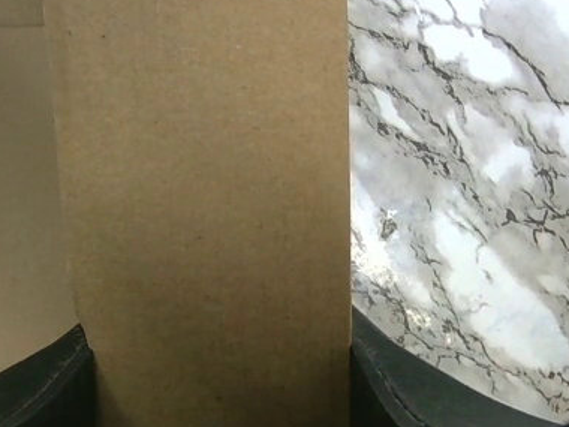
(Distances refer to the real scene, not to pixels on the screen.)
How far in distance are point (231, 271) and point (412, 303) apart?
118 millimetres

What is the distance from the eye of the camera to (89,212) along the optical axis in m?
0.098

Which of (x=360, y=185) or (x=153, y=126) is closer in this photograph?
(x=153, y=126)

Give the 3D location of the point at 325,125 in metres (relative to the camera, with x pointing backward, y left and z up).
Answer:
(-0.100, -0.007, 0.015)

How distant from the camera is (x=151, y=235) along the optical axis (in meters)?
0.099

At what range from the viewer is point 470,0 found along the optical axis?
195mm

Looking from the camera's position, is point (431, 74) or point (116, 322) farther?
point (431, 74)

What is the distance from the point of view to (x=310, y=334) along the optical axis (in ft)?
0.344

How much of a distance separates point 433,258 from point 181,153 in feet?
0.423

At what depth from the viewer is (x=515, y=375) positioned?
21.4cm

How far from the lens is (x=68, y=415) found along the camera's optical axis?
0.093 m

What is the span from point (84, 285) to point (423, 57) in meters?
0.139

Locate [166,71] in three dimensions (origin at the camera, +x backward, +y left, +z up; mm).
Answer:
(-95, 19, 23)

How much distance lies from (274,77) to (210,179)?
0.78 inches

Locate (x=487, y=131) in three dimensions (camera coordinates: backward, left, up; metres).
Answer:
(-0.201, -0.068, 0.027)

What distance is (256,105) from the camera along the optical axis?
0.098 meters

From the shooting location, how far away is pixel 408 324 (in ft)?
0.675

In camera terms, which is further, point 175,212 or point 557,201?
point 557,201

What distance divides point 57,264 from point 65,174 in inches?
3.62

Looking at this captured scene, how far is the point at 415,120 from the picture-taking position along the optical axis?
198 mm

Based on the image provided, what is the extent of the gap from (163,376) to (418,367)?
44 mm
